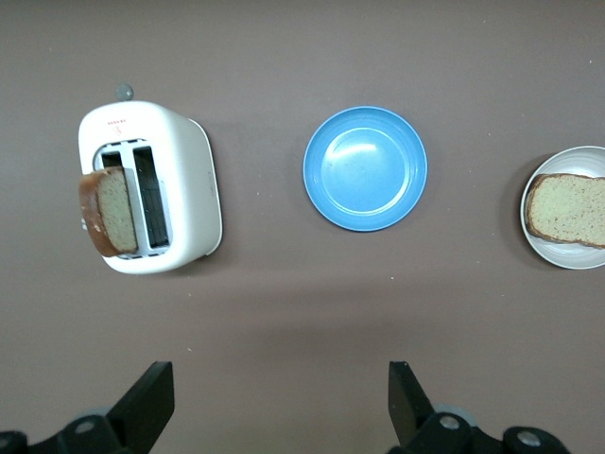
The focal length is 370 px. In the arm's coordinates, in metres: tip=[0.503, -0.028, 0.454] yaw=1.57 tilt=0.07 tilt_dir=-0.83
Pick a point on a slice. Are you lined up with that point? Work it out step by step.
Slice: pixel (104, 189)
Spot straight below the gripper: (313, 231)
Gap right in the image ≈ -0.229 m
Gap up in the image ≈ 0.080 m
Image right, in the arm's axes = (cos(yaw), sin(yaw)) = (cos(1.57), sin(1.57)) = (0.001, 1.000)
Image up, in the arm's axes = (-sin(yaw), cos(yaw)) = (-1.000, 0.001)
Move = gap right × image right + gap up × image up = -0.229 × (0.001, 1.000) + 0.080 × (-1.000, 0.001) = (-0.080, -0.229) m
New position = tip + move = (0.503, -0.028) + (-0.080, -0.229) = (0.423, -0.257) m
Length of the move = √((-0.080)² + (-0.229)²) = 0.243 m
Lined up (within 0.02 m)? 0.243 ≥ 0.02, so no
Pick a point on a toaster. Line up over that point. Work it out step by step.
Toaster: pixel (161, 147)
Spot straight below the gripper: (313, 231)
Gap right in the image ≈ -0.183 m
Gap up in the image ≈ 0.131 m
Image right, in the arm's axes = (cos(yaw), sin(yaw)) = (cos(1.57), sin(1.57)) = (0.001, 1.000)
Image up, in the arm's axes = (-sin(yaw), cos(yaw)) = (-1.000, 0.001)
Move = gap right × image right + gap up × image up = -0.183 × (0.001, 1.000) + 0.131 × (-1.000, 0.001) = (-0.131, -0.183) m
New position = tip + move = (0.503, -0.028) + (-0.131, -0.183) = (0.372, -0.211) m
Length of the move = √((-0.131)² + (-0.183)²) = 0.225 m
Lined up to begin with (within 0.02 m)? 0.225 ≥ 0.02, so no
